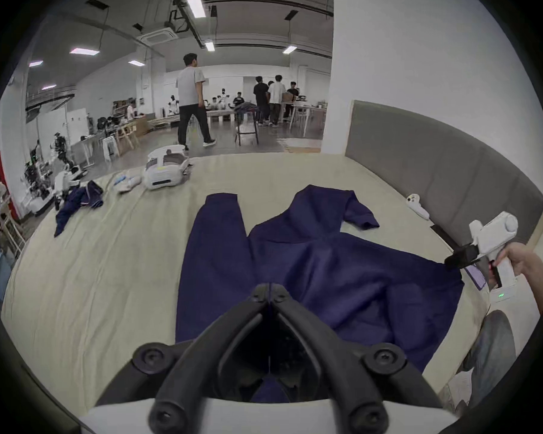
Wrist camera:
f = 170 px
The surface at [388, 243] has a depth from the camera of 39 cm.
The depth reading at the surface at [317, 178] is 67 cm.
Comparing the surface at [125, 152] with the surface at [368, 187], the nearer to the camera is the surface at [368, 187].
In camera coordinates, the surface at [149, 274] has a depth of 28 cm.
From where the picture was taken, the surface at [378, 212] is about 51 cm away.
